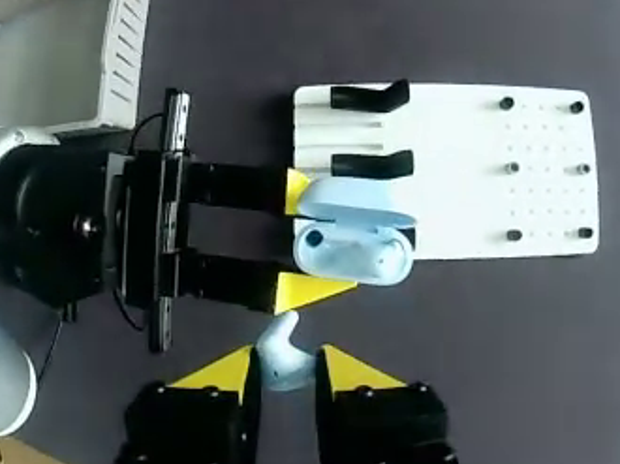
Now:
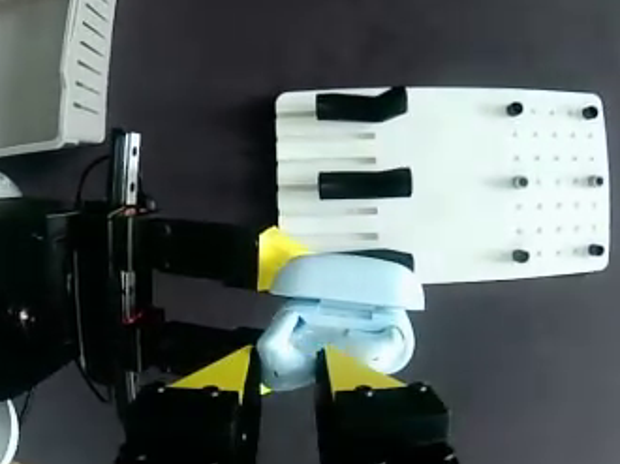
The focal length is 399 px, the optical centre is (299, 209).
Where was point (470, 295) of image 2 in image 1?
[466, 272]
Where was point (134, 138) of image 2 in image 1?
[184, 98]
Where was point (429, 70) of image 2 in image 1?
[431, 70]
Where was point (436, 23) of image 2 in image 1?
[437, 28]
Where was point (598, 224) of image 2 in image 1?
[587, 209]
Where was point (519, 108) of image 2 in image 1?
[511, 102]
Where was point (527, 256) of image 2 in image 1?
[520, 235]
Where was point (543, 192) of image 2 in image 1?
[534, 178]
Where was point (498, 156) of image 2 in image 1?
[493, 145]
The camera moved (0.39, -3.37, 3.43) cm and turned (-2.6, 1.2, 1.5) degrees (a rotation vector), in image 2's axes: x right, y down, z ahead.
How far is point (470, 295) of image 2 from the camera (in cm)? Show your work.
In image 1: (466, 272)
Lens distortion: too large to triangulate
Depth by eye ≈ 30.5 cm
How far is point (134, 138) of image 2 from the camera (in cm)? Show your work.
In image 1: (184, 98)
Lens distortion: too large to triangulate
Depth by eye ≈ 15.2 cm
